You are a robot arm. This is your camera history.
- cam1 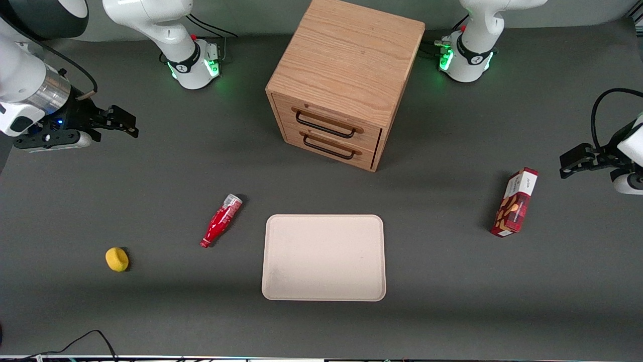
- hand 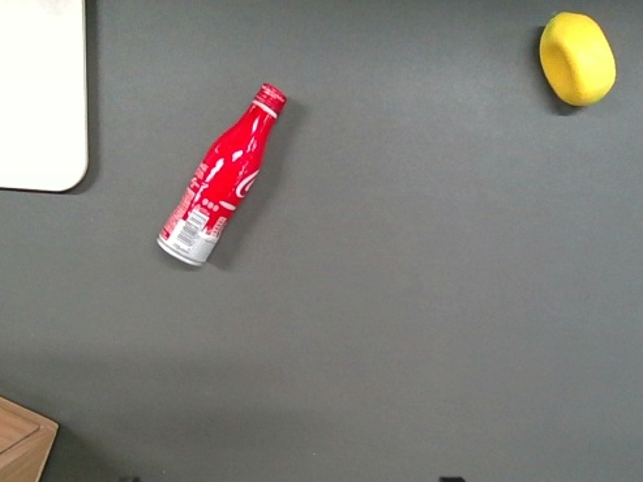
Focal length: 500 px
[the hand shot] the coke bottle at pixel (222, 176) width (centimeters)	5.1
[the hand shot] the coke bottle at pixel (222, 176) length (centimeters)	19.0
